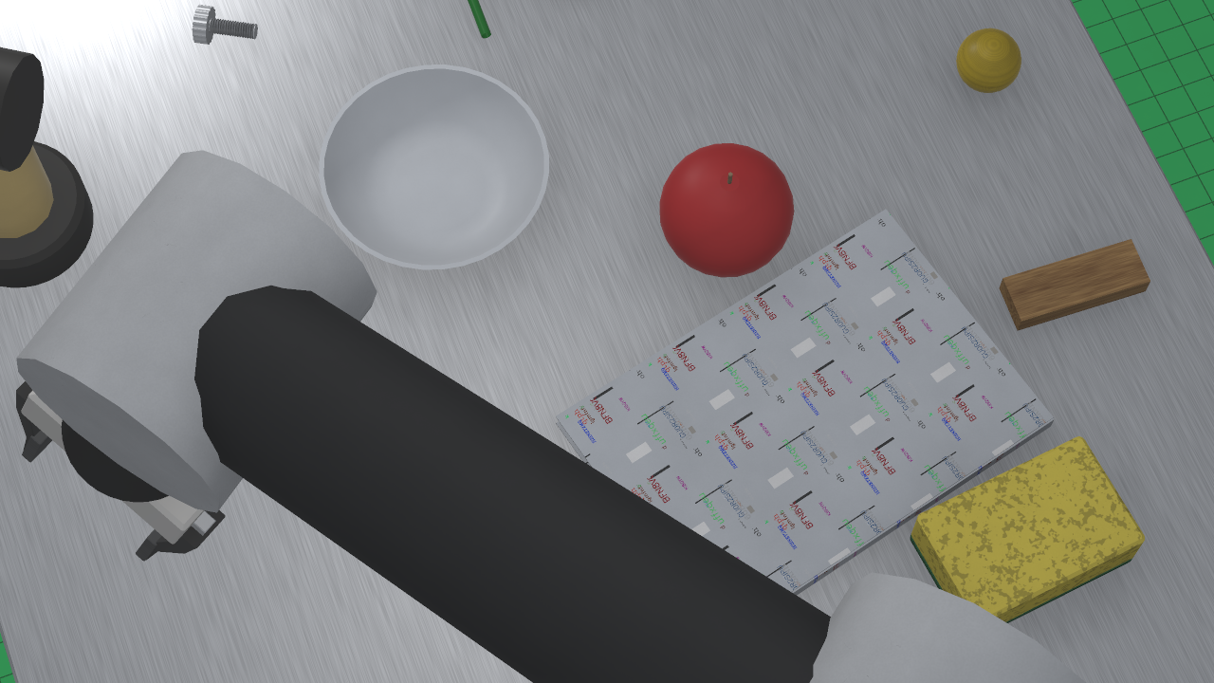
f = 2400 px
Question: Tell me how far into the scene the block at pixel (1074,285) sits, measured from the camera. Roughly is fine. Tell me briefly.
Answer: Close to 5 ft.

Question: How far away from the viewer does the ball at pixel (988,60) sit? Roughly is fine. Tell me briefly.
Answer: Around 5 ft.

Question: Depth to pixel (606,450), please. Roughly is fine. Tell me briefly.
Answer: 5 ft.

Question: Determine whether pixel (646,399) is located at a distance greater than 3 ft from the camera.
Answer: yes

